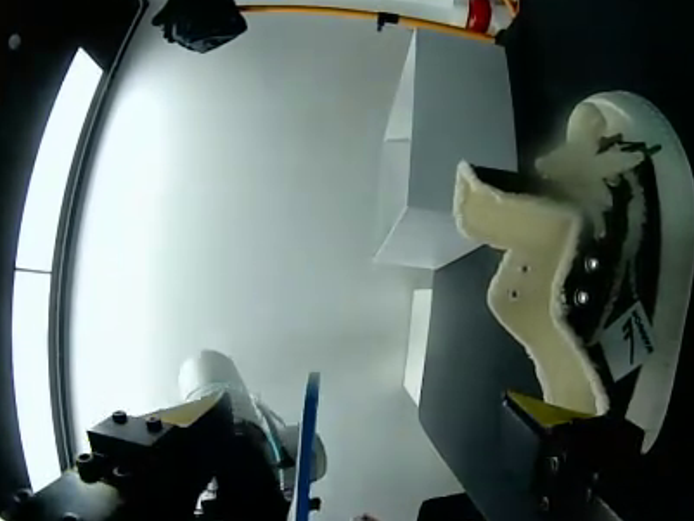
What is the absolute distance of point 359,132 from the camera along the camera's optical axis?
174.1cm

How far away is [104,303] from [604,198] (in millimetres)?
2092

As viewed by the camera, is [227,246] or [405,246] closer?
[405,246]

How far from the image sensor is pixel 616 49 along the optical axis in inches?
8.05

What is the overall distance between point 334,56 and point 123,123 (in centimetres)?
127.6

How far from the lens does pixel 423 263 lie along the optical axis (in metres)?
0.714

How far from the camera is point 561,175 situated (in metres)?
0.168

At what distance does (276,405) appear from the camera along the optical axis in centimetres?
162.4

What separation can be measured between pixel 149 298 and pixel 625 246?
1.905 meters

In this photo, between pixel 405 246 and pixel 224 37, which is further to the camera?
pixel 224 37

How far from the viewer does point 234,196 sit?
5.593ft

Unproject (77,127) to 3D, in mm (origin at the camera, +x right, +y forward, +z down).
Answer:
(-1467, 1472, -727)

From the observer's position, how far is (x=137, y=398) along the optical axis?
1.601m

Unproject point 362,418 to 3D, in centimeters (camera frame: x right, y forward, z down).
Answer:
(6.8, 163.1, 75.3)

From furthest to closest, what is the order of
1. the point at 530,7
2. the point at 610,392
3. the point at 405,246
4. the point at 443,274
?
the point at 443,274, the point at 405,246, the point at 530,7, the point at 610,392

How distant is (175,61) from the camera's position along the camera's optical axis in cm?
177.7

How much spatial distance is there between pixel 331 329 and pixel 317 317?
0.085 m
